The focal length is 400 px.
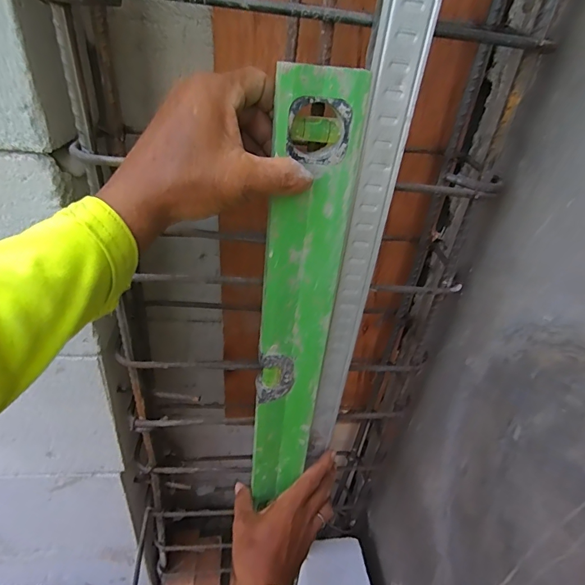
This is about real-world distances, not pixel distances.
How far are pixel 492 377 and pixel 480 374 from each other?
19 mm

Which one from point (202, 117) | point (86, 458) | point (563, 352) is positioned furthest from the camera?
point (86, 458)

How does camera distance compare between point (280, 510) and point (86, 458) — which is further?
point (86, 458)

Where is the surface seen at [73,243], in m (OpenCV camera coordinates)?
(-0.116, -0.026, 0.211)

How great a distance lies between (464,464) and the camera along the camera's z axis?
426 mm

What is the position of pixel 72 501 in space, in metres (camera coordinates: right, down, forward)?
(-0.298, 0.282, 0.539)

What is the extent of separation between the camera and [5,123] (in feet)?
0.881

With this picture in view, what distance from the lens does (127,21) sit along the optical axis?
36.2 centimetres

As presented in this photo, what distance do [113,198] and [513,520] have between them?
1.338 feet

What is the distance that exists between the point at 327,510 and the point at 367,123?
42.1 cm

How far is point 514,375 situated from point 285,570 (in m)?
0.296

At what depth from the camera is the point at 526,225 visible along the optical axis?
33.5cm

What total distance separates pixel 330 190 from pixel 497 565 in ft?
1.232

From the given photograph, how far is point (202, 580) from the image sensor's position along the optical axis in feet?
2.336

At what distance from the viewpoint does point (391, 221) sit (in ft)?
1.592

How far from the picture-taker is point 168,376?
62.0 centimetres

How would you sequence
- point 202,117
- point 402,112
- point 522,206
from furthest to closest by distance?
point 522,206
point 402,112
point 202,117

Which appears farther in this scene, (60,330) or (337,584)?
(337,584)

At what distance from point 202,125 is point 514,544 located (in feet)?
1.371

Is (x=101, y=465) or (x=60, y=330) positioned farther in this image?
(x=101, y=465)

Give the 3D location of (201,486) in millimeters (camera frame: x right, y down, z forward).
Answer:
(-167, 356, 730)

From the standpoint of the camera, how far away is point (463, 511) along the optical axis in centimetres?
42.4

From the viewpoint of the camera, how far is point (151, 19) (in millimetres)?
363
